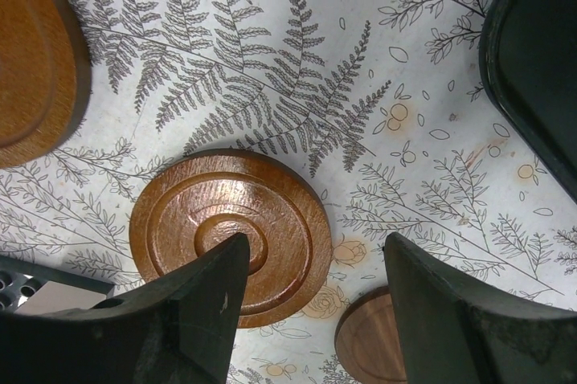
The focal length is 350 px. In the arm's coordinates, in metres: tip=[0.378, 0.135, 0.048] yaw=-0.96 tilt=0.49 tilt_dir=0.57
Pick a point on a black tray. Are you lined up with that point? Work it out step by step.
Black tray: at (557, 88)
Spot straight below the gripper: (315, 206)
Error right in the picture ≈ 0.118 m
Error up in the picture ≈ 0.058 m
Picture right, in the arm's axes = (cos(yaw), sin(yaw)) = (cos(-0.96), sin(-0.96)) = (0.574, -0.819)
Picture up, in the arm's axes = (-sin(yaw), cos(yaw)) = (0.819, 0.574)
Move = error right · picture right + error up · picture up = 0.118 · (0.574, -0.819) + 0.058 · (0.819, 0.574) = (0.115, -0.063) m
Goal = tip + move = (0.378, 0.135) + (0.115, -0.063) = (0.493, 0.072) m
Distance to move = √(0.115² + (-0.063)²) = 0.131 m
Lined up (within 0.02 m)? 0.131 ≥ 0.02, so no
